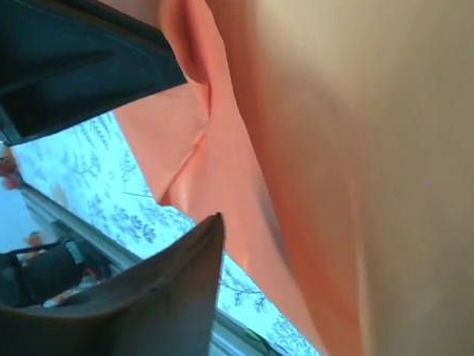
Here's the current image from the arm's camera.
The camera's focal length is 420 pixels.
For alignment with the cloth at (x=423, y=75), the direction of travel is right.
In the gripper's forward direction, the gap from the tips to the cloth at (x=423, y=75) measures 2.7 cm.
